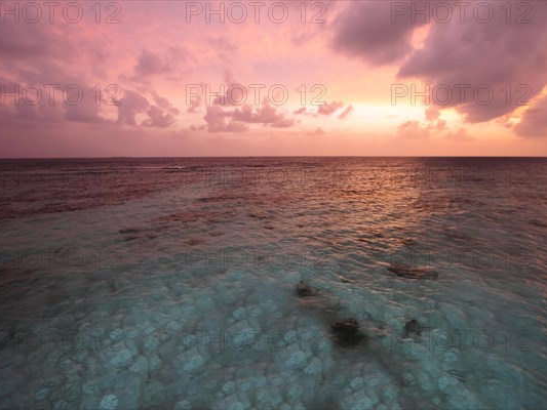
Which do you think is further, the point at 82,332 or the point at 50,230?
the point at 50,230

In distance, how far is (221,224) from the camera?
19.7 metres

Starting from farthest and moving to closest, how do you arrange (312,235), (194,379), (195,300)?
(312,235) > (195,300) > (194,379)

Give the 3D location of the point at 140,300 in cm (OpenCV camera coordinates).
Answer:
(-455, 330, 977)

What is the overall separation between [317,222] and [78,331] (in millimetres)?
14911

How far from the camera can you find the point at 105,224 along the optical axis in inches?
767

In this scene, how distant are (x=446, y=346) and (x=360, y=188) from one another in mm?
36648

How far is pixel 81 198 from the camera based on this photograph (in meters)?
30.9

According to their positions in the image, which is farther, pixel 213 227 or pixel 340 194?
pixel 340 194

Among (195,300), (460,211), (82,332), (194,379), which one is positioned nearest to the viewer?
(194,379)

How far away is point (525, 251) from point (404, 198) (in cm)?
1777

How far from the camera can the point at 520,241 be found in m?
15.5

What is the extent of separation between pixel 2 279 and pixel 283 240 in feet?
40.6

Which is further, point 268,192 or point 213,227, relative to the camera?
point 268,192

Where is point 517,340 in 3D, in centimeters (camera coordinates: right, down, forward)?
(679, 378, 740)

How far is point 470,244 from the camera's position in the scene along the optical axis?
15063mm

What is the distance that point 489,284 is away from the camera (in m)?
10.4

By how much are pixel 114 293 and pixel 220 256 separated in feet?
15.4

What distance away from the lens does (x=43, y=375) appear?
21.7 feet

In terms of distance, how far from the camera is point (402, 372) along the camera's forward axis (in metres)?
6.38

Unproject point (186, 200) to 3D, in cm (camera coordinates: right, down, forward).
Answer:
(-914, -47, 2980)

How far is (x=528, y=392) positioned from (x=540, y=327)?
3209mm

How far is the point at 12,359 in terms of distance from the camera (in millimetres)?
7234
